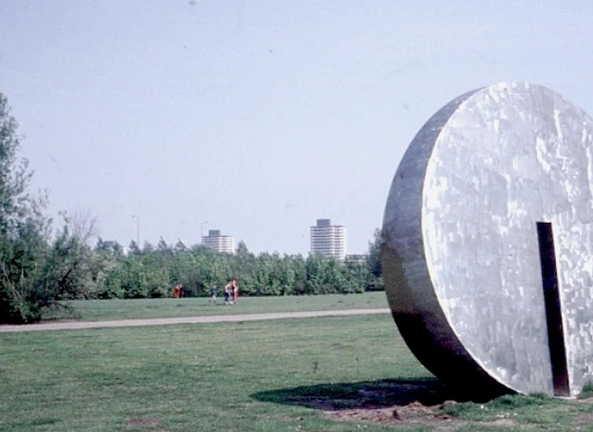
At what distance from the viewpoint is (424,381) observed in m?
14.0

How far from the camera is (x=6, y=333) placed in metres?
28.1

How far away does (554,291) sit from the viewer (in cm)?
1164

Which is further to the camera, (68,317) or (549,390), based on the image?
(68,317)

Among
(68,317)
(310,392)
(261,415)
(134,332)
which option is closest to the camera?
(261,415)

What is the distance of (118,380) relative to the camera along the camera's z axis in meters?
15.2

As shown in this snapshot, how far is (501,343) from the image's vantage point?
11.1 metres

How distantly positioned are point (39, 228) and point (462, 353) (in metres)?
27.7

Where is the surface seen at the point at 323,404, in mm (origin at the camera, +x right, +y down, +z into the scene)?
(370, 2599, 11895)

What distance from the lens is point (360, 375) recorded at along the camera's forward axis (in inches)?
607

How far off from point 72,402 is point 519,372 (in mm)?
6348

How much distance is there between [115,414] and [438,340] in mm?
4329

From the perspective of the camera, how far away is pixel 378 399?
1229 centimetres

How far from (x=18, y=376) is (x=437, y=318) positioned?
351 inches

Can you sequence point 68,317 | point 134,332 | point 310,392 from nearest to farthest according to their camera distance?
point 310,392 < point 134,332 < point 68,317

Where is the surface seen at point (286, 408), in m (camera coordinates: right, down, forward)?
(-0.13, 2.58, 11.60)

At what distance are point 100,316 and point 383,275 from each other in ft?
95.1

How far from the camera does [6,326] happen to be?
32.9m

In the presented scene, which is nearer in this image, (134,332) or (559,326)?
(559,326)

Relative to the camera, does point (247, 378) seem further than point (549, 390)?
Yes

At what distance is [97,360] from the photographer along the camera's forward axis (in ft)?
61.7

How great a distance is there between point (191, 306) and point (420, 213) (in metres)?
39.9

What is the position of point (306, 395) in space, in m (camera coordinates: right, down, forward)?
(0.15, 2.67, 12.84)
